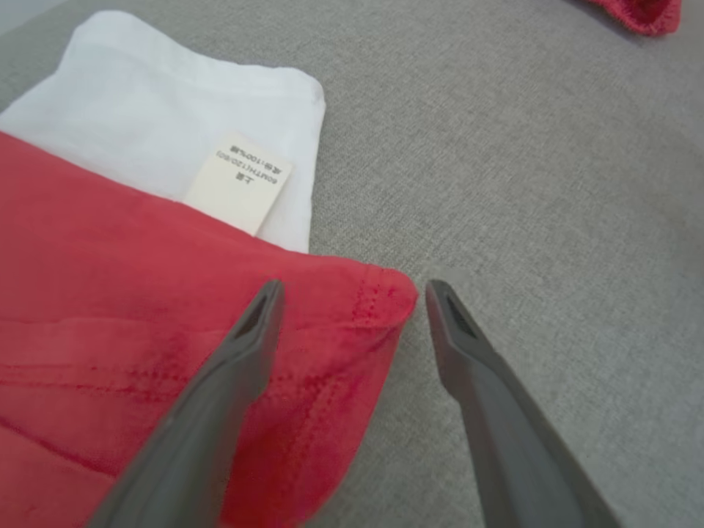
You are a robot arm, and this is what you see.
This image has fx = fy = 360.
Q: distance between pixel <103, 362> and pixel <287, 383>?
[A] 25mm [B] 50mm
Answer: B
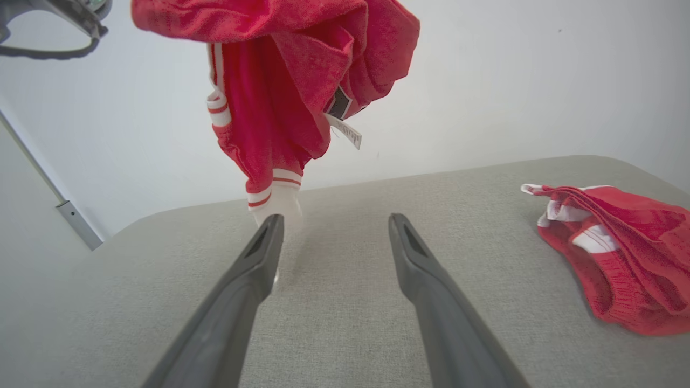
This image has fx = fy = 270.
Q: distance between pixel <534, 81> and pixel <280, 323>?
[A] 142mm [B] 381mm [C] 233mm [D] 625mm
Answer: D
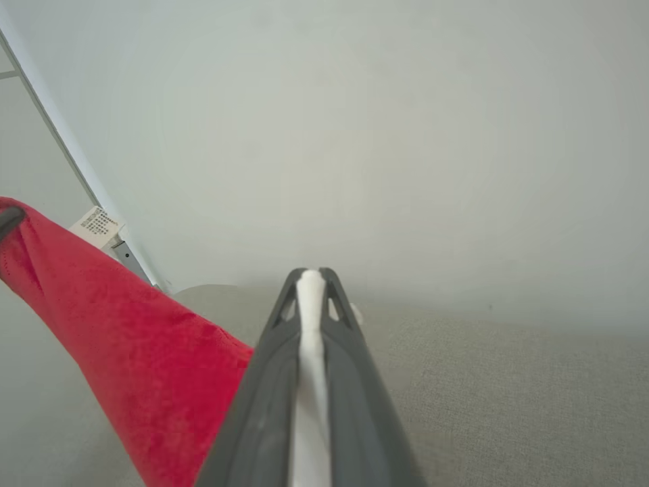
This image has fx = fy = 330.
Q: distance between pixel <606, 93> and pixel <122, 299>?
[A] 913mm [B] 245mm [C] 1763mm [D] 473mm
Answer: D
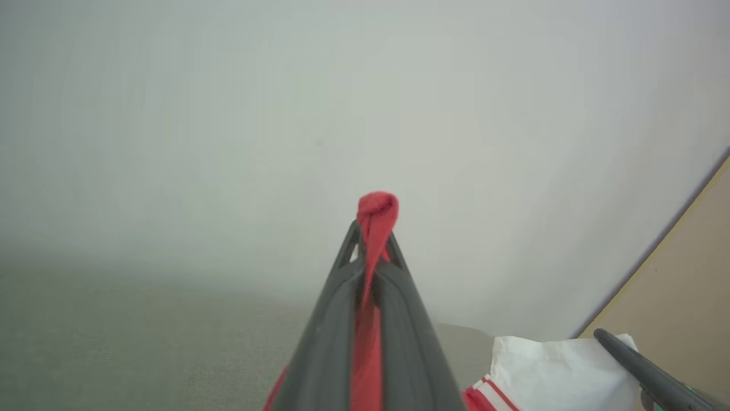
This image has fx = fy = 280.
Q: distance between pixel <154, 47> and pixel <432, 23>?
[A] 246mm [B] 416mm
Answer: B
